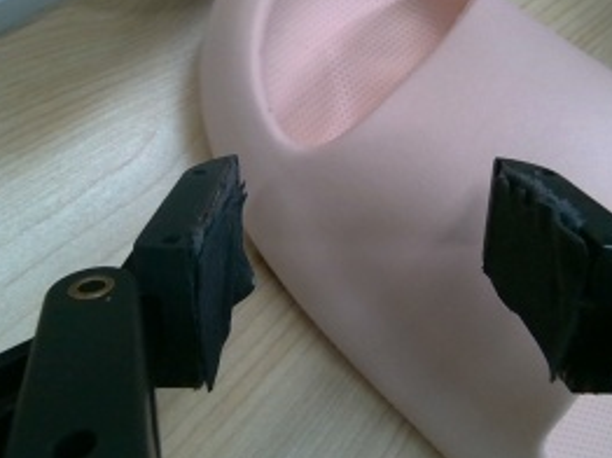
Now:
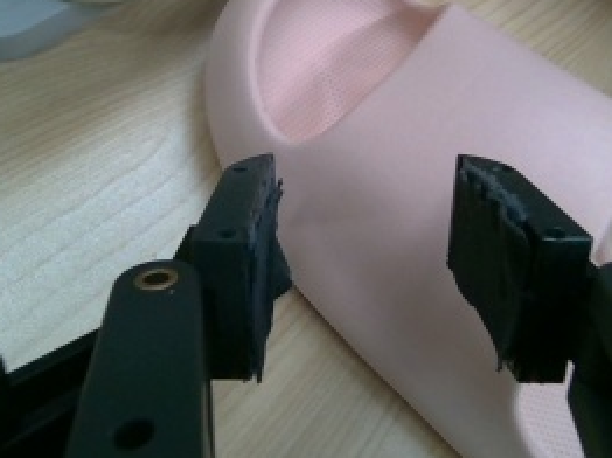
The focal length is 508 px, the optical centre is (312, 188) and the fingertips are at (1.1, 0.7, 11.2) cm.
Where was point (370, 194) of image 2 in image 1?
[390, 210]
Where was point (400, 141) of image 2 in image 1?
[427, 150]
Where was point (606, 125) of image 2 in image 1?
out of view
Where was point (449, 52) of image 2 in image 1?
[483, 46]
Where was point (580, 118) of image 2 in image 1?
out of view
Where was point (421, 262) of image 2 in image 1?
[442, 272]
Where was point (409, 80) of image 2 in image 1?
[438, 78]
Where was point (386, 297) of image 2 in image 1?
[396, 311]
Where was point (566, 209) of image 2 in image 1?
out of view
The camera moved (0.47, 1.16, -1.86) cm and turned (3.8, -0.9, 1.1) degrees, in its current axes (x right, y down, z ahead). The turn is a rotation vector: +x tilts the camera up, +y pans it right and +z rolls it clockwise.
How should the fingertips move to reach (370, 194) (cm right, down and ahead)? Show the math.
Match in image 1: (390, 210)
Lens distortion: small
With the camera's turn undone = (390, 210) rotated by (-3.8, 0.9, -1.1) degrees = (399, 242)
Disparity in y = 242 - 194 = 48 px
Pixels from centre = 242 - 188 = 54 px
Depth = (focal length * move down - pixels from centre * move ahead) / disparity = (508 * 1.16 - 54 * (-1.86)) / 48 = (589.28 - (-100.44)) / 48 = 689.72 / 48 = 14.4 cm
Right of the camera = (x - centre x) * depth / focal length = (370 - 312) * 14.4 / 508 = 1.6 cm
Down from the camera = (y - centre y) * depth / focal length = (194 - 188) * 14.4 / 508 = 0.2 cm
From the fingertips = (right, down, depth) - fingertips = (1.6, 0.2, 14.4) - (1.1, 0.7, 11.2) = (0.5, -0.5, 3.2) cm
Between the fingers? no
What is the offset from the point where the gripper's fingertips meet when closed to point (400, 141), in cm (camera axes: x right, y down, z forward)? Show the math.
Match in image 1: (427, 150)
Lens distortion: small
With the camera's turn undone = (427, 150) rotated by (-3.8, 0.9, -1.1) degrees = (435, 181)
Disparity in y = 181 - 141 = 40 px
Pixels from centre = 181 - 188 = -7 px
Depth = (focal length * move down - pixels from centre * move ahead) / disparity = (508 * 1.16 - (-7) * (-1.86)) / 40 = (589.28 - 13.02) / 40 = 576.26 / 40 = 14.4 cm
Right of the camera = (x - centre x) * depth / focal length = (400 - 312) * 14.4 / 508 = 2.5 cm
Down from the camera = (y - centre y) * depth / focal length = (141 - 188) * 14.4 / 508 = -1.3 cm
From the fingertips = (right, down, depth) - fingertips = (2.5, -1.3, 14.4) - (1.1, 0.7, 11.2) = (1.4, -2.0, 3.2) cm
Between the fingers? no
